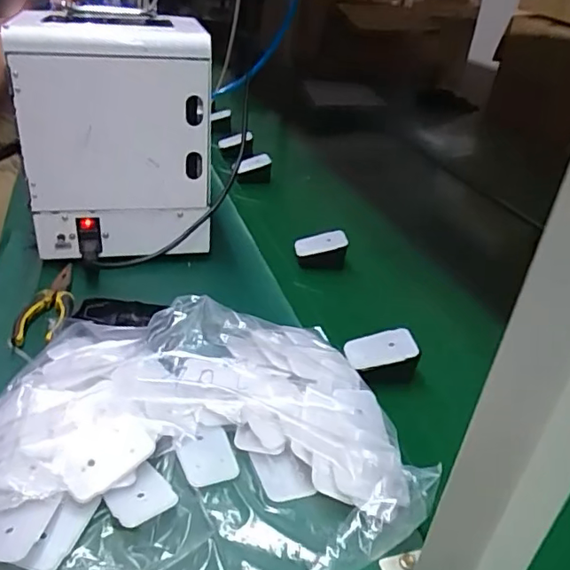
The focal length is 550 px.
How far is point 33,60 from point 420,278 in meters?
0.527

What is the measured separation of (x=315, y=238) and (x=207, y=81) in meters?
0.251

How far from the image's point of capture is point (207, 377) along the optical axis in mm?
445

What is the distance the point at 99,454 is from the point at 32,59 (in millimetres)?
400

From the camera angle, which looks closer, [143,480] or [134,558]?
[134,558]

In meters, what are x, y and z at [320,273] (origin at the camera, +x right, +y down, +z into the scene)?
(0.048, -0.016, 0.763)

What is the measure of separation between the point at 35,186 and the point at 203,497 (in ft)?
1.350

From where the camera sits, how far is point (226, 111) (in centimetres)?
123.0

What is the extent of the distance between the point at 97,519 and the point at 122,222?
37.5 centimetres

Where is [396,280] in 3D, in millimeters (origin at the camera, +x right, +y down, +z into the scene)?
(149, -6, 748)

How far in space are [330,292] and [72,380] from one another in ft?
1.296

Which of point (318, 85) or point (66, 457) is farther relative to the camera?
point (318, 85)

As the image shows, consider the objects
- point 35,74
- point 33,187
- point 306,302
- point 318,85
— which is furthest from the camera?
point 318,85

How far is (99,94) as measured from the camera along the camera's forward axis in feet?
1.906

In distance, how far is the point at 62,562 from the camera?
1.173 feet

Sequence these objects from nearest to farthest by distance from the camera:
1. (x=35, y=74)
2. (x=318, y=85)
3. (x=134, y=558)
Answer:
(x=134, y=558) < (x=35, y=74) < (x=318, y=85)

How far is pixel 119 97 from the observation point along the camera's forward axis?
586mm

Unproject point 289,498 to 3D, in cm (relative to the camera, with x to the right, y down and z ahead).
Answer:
(0.3, 16.4, 42.2)

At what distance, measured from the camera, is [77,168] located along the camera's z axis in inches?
24.48

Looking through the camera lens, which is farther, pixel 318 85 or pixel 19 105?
pixel 318 85

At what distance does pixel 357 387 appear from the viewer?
49.7cm

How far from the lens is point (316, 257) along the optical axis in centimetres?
74.6

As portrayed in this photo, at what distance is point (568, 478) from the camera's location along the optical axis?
0.262m
